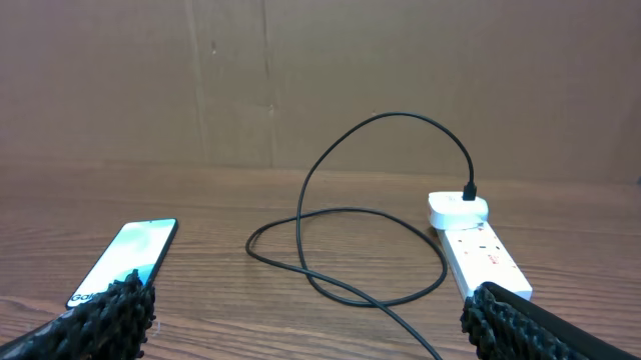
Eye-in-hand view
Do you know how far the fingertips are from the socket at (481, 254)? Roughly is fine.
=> 33 centimetres
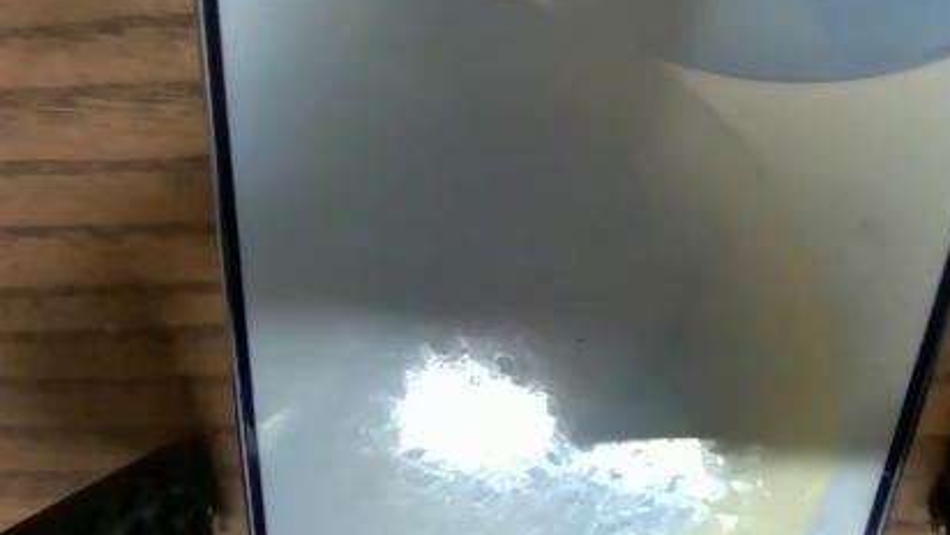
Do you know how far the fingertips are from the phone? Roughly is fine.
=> 4 centimetres
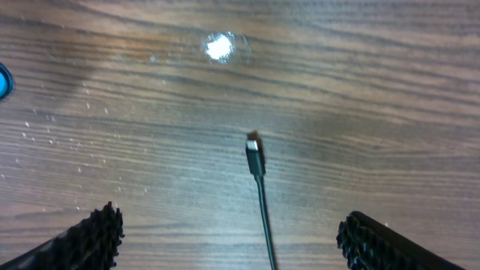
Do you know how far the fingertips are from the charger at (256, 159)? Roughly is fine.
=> 8 centimetres
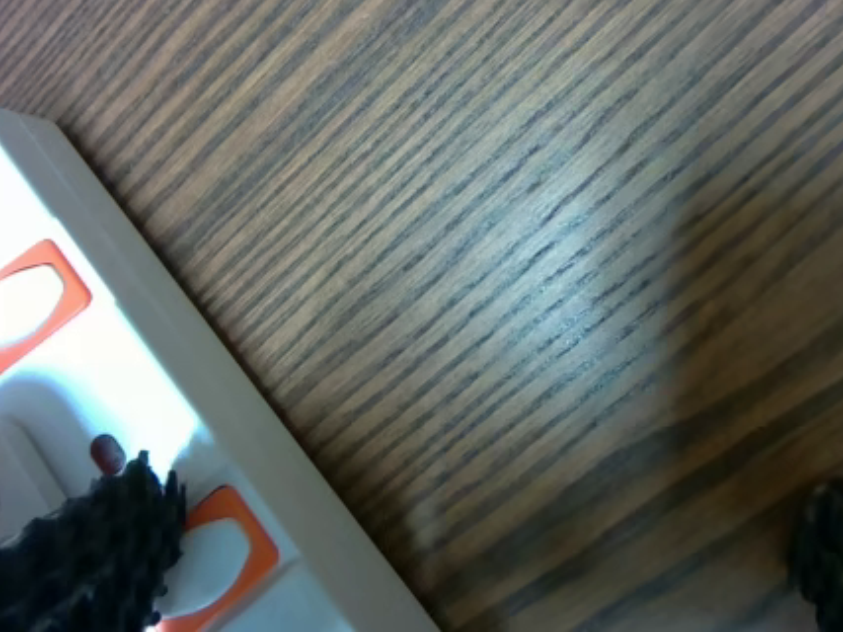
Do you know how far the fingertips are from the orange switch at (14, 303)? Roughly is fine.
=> 9 centimetres
